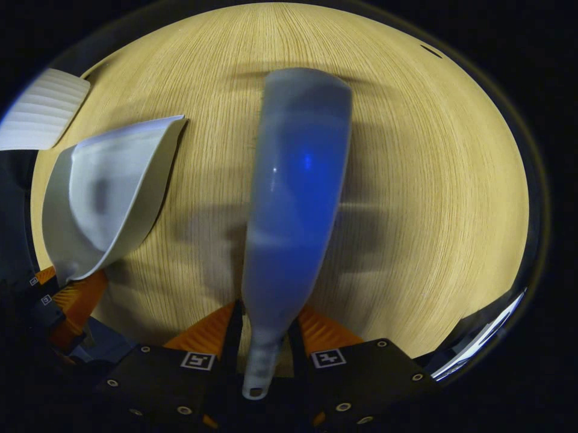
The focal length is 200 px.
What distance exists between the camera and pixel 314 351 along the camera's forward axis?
73 mm

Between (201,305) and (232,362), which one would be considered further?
(201,305)

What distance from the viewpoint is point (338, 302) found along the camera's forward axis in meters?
0.141

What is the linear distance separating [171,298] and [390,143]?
0.764ft

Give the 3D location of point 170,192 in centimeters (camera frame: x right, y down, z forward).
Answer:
(-8.7, -2.1, 12.2)

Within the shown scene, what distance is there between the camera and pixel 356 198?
0.126m

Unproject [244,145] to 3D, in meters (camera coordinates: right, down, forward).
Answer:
(-0.028, -0.054, 0.118)

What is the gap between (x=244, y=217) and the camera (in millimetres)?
128

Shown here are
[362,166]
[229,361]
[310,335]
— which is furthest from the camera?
[362,166]

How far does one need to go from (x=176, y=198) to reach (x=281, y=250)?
9.3 cm

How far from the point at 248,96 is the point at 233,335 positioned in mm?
179

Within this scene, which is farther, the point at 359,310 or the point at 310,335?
the point at 359,310

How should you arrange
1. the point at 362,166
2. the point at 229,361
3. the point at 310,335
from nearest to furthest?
the point at 229,361 → the point at 310,335 → the point at 362,166

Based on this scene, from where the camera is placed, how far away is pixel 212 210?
0.125 metres

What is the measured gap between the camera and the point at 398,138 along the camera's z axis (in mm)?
119

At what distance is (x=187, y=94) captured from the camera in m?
0.109

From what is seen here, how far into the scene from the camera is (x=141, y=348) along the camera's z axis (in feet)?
0.158

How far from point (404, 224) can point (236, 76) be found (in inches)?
7.16

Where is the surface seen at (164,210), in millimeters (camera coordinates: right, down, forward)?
(-94, -6, 124)

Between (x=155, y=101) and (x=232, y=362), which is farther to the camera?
(x=155, y=101)

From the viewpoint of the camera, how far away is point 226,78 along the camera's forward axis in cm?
10.8

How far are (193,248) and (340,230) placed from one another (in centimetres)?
10.7

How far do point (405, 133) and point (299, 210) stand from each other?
12.1 cm
